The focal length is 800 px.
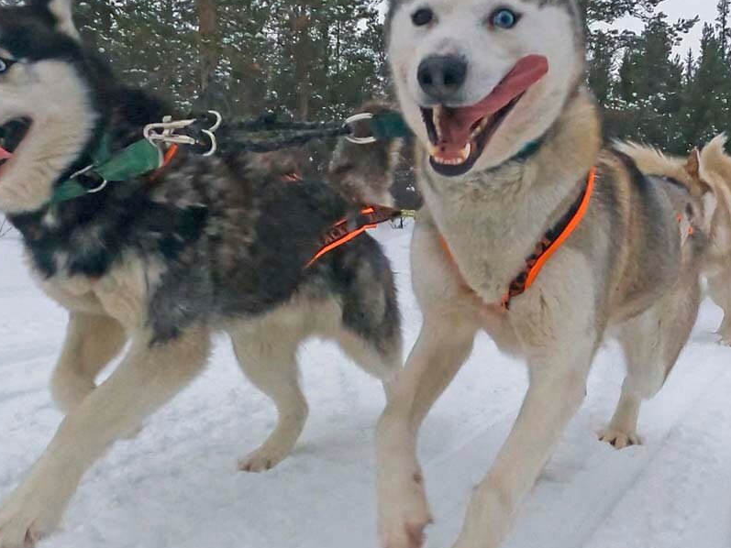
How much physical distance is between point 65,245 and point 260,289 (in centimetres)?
66

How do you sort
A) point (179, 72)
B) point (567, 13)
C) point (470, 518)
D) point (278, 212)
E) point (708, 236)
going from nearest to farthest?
point (470, 518)
point (567, 13)
point (278, 212)
point (708, 236)
point (179, 72)

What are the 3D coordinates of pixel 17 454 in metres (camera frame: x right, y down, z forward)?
(-1.20, 0.62, 2.68)

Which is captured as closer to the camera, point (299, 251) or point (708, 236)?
point (299, 251)

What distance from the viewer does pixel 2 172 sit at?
217 cm

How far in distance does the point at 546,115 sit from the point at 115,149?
128 centimetres

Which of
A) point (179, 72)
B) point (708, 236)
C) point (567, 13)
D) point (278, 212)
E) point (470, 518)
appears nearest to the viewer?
point (470, 518)

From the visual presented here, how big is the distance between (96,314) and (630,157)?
2.03m

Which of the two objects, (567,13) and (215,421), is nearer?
(567,13)

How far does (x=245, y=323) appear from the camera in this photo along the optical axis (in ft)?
8.75

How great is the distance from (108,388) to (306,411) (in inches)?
41.7

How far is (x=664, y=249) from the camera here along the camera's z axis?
2.86 metres

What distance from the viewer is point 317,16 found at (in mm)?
14063

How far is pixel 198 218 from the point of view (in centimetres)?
252

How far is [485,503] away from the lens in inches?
71.3

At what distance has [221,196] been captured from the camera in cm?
263

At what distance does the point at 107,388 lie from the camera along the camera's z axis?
7.06 feet

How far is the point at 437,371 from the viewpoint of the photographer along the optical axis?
2.29 meters

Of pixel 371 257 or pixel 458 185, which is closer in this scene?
pixel 458 185

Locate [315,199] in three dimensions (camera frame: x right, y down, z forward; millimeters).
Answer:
(-190, -279, 2985)

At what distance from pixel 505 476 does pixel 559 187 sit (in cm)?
77

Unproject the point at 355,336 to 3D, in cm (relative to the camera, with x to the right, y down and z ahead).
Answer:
(-4, 24, 306)

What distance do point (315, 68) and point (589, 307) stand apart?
57.4 ft
